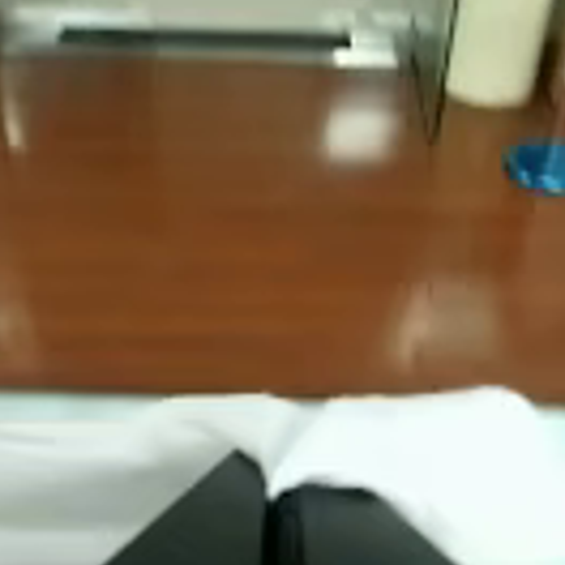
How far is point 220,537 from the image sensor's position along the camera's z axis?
142 mm

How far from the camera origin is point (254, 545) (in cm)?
14.4

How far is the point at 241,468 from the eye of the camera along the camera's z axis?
0.172 meters

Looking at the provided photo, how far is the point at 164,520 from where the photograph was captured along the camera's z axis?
0.148m

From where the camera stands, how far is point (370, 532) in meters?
0.144

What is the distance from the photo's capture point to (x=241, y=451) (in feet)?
0.596

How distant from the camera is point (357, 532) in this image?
0.144m

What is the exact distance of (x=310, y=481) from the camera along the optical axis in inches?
6.61
